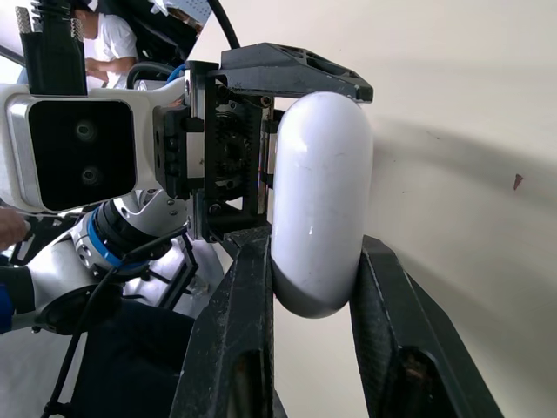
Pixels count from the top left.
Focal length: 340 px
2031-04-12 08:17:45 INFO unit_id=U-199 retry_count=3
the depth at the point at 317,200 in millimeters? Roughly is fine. About 70 mm
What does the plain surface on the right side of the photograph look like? It is a smooth, pale cream surface with soft shadows and a small dark reddish mark.
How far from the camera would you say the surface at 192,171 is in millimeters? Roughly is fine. About 149 mm
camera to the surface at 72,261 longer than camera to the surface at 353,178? Yes
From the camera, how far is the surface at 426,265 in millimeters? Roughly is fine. About 162 mm
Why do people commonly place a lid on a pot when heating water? A lid retains heat and steam, so the water comes to a boil more quickly.
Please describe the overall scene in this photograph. A smooth white object with rounded ends is positioned between black gripper fingers above a pale surface. Robotic equipment in white and black, with cables and a blue ring, appears on the left side. Part of a person in a white shirt is visible in the background at the upper left.
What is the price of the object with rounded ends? The photo cannot show that.
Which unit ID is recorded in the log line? The unit ID is U-199.
